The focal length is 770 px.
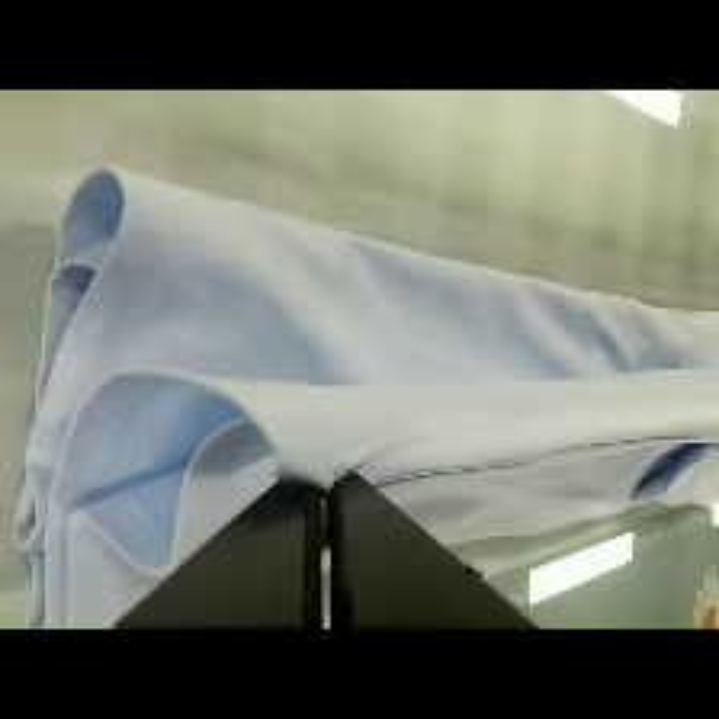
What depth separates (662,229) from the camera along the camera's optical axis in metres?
0.56

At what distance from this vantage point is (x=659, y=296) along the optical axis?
0.57 metres

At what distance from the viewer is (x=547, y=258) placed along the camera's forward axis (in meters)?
0.45

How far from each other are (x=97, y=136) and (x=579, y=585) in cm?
42.7

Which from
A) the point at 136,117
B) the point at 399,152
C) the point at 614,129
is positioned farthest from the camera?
the point at 614,129

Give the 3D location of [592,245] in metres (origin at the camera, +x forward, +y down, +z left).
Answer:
(0.488, -0.080, -0.163)

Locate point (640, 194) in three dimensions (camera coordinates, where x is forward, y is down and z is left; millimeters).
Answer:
(531, -123, -210)

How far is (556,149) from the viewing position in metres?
0.45

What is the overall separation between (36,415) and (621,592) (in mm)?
475

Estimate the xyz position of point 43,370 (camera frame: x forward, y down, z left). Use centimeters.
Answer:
(23.4, 0.0, 8.9)

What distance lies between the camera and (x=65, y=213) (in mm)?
236

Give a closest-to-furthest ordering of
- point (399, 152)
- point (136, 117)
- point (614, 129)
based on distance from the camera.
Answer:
point (136, 117), point (399, 152), point (614, 129)

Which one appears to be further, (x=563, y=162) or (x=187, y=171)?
(x=563, y=162)

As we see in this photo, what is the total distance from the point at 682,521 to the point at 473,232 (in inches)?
15.43

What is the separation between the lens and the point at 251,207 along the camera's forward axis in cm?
27.4

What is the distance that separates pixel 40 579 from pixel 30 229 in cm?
10.8

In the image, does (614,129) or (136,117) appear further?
(614,129)

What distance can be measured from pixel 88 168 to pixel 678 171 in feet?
1.57

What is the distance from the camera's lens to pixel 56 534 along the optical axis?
0.23 m

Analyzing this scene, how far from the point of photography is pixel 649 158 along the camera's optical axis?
0.54 m

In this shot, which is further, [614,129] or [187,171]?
[614,129]

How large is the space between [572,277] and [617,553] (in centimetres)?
21.8

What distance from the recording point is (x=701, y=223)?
2.020 ft
